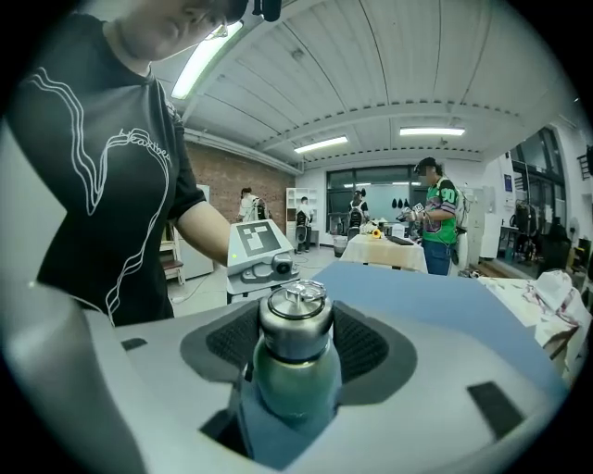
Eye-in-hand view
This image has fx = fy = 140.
Operator: Say whether the point at (316, 203) is located less than 20 ft from the camera that shot this. Return JSON.
Robot: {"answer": true}
Operator: What's the depth to the point at (194, 164)? I need it in feet. Return JSON.
Robot: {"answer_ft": 7.3}
Operator: In this image, is the point at (272, 212) over 8 ft away from the camera? Return JSON.
Robot: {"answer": true}
Operator: Which object lies further away from the lens, the point at (341, 229) or the point at (278, 143)? Return JSON.
Robot: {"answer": "point at (341, 229)"}
